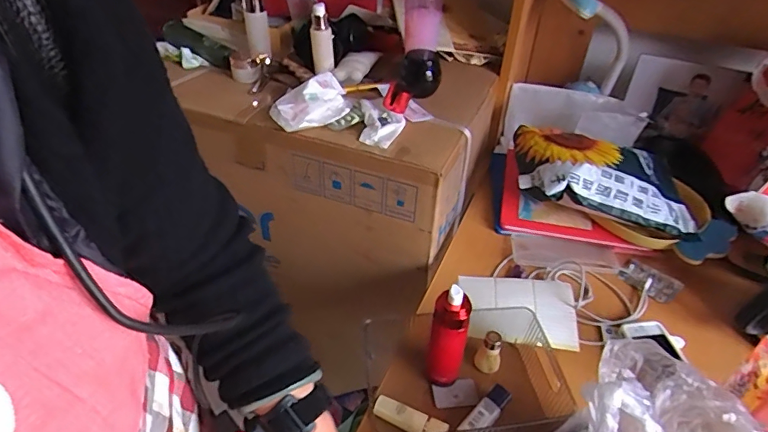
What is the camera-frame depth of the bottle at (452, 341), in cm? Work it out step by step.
Edge pixels: (456, 284), (441, 386)
Real size parallel to the image plane ~ 12.2 cm
Size in the image = sqrt((456 - 441)**2 + (386 - 284)**2) = 103 px
Focal length ~ 470 px
Distance = focal length * real size / size in the image = 470 * 12.2 / 103 = 55.7 cm
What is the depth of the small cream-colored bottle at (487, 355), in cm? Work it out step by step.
Edge pixels: (490, 331), (487, 374)
Real size parallel to the image plane ~ 5.5 cm
Size in the image = sqrt((490 - 487)**2 + (374 - 331)**2) = 43 px
Distance = focal length * real size / size in the image = 470 * 5.5 / 43 = 60.1 cm
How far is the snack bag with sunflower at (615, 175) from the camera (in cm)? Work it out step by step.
Edge pixels: (514, 155), (684, 203)
Real size parallel to the image plane ~ 29.7 cm
Size in the image = sqrt((684 - 514)**2 + (203 - 155)**2) = 177 px
Distance = focal length * real size / size in the image = 470 * 29.7 / 177 = 78.9 cm
